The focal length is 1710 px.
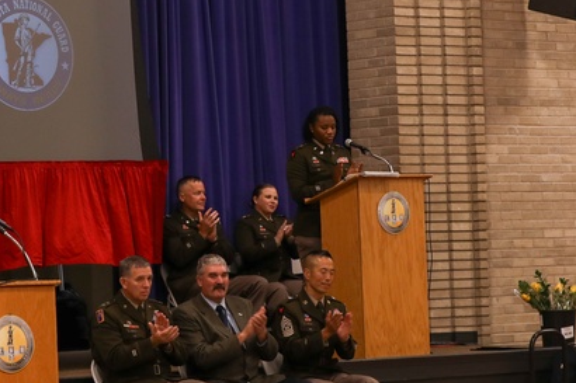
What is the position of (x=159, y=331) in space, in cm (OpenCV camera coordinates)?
(-67, 73, 887)

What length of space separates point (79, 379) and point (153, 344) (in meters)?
0.79

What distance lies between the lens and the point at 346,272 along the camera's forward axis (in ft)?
36.0

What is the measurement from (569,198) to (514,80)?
1009 mm

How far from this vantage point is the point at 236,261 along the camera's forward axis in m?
11.4

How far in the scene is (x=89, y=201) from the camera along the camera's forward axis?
1102 centimetres

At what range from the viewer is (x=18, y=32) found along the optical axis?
423 inches

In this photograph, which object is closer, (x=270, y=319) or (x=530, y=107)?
(x=270, y=319)

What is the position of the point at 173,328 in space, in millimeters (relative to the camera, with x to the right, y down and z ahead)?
(-596, 717, 8891)

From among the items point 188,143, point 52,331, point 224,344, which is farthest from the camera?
point 188,143

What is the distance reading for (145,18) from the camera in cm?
1175

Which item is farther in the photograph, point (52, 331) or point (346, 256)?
point (346, 256)

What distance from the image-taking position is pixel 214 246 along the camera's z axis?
1102cm

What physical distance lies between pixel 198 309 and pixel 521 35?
14.0 feet

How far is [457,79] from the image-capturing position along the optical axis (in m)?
12.6

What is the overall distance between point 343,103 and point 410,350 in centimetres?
240

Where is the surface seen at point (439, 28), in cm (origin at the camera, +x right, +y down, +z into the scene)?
(110, -119, 1258)

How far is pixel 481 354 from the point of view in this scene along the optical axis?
441 inches

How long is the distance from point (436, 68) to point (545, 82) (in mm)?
989

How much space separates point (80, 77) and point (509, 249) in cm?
358

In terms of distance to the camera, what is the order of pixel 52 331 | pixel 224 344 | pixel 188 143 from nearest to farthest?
pixel 52 331, pixel 224 344, pixel 188 143

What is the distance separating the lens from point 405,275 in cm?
1107
